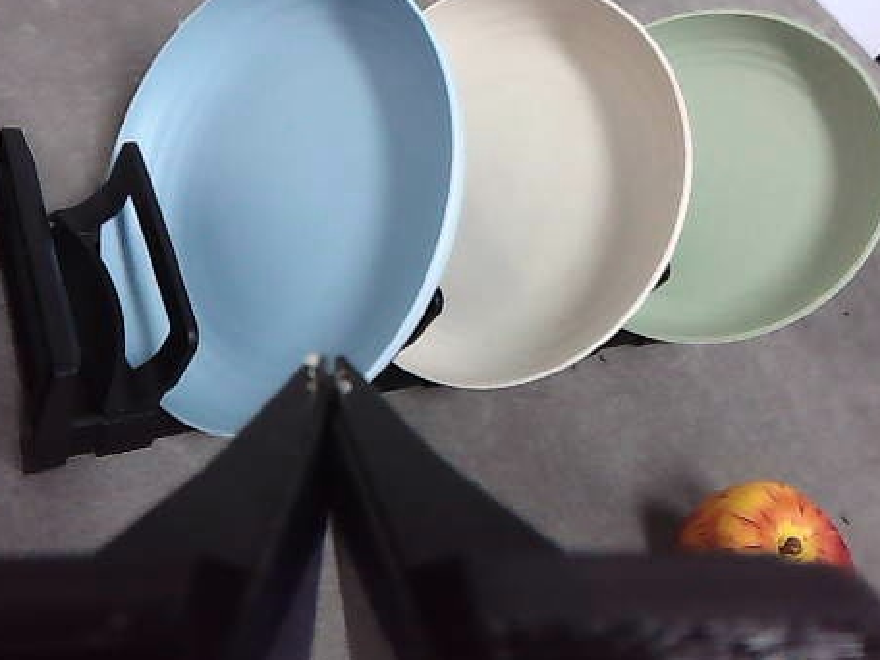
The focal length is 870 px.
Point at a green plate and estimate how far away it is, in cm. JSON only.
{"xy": [790, 126], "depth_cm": 50.0}
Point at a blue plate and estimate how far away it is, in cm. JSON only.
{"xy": [294, 120], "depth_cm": 38.8}
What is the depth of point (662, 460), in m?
0.48
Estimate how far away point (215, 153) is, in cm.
41.4
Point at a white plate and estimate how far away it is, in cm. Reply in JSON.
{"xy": [576, 126], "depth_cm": 41.3}
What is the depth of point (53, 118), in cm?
47.8
